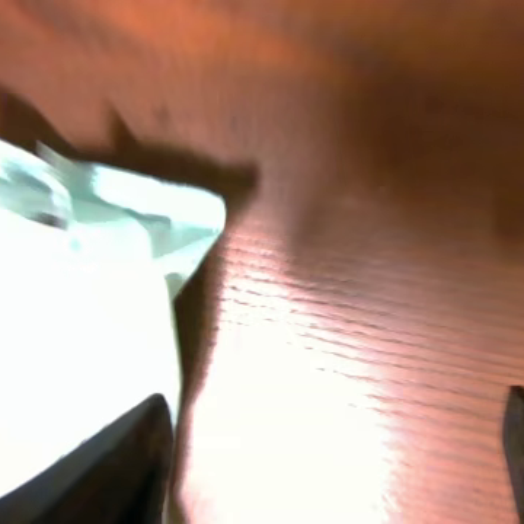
### If the gripper moves 2.8 centimeters in the direction it points, is it still short of the package, or not?
yes

### To aim at the package, where should the TCP go, across and up or down? Tell me briefly.
Move 7.2 centimeters left and 2.3 centimeters up.

